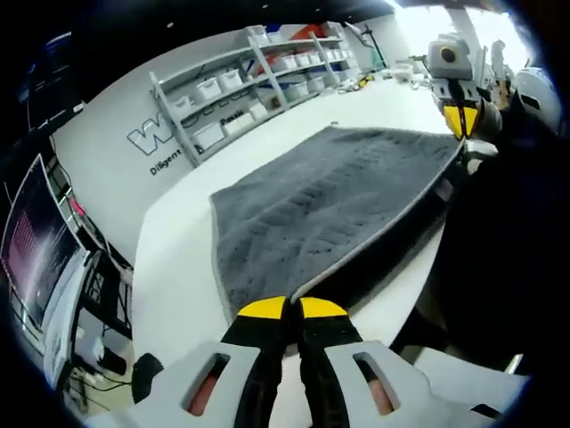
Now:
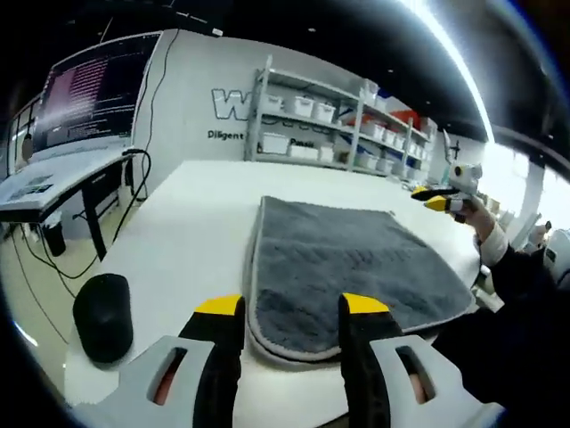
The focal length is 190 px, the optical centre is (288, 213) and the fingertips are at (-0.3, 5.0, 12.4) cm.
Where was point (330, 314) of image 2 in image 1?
[292, 280]
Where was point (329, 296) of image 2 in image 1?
[290, 260]
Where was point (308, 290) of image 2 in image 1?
[268, 266]
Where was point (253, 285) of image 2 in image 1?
[222, 292]
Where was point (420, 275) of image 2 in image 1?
[383, 170]
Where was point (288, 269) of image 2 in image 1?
[245, 256]
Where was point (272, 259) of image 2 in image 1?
[230, 256]
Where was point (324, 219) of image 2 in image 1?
[269, 178]
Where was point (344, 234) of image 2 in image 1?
[290, 180]
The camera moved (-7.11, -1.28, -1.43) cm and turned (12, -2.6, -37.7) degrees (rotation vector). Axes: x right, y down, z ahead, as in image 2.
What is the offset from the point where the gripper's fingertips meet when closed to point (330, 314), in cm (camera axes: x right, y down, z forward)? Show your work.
Same point in image 1: (292, 280)
Lens distortion: too large to triangulate
Estimated depth ~ 15.4 cm
Right of the camera ~ 3.9 cm
Down from the camera ~ 9.3 cm
Offset = (right, down, depth) - fingertips = (3.9, 9.3, 15.4) - (-0.3, 5.0, 12.4) = (4.2, 4.3, 3.0) cm
Is that point where the fingertips would close? no
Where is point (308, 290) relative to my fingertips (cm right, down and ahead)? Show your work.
Same point in image 1: (268, 266)
Lens distortion: small
Corrected for the turn = (268, 266) rotated by (-12, 2.6, 37.7) degrees = (232, 286)
Shift in x = 232 - 308 = -76 px
Pixels from centre = 232 - 288 = -56 px
Depth = (focal length * move right - pixels from centre * move ahead) / shift = (190 * (-7.11) - (-56) * (-1.43)) / (-76) = (-1350.9 - 80.08) / (-76) = -1430.98 / (-76) = 18.8 cm
Right of the camera ~ 2.1 cm
Down from the camera ~ 8.1 cm
Offset = (right, down, depth) - fingertips = (2.1, 8.1, 18.8) - (-0.3, 5.0, 12.4) = (2.4, 3.1, 6.4) cm
Is that point where the fingertips would close? no
